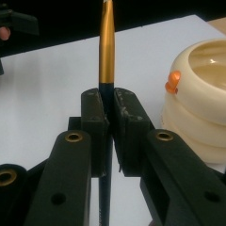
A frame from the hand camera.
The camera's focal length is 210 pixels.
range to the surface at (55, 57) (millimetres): 387
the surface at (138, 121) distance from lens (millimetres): 80
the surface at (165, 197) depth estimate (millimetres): 68
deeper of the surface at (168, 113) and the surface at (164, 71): surface at (164, 71)
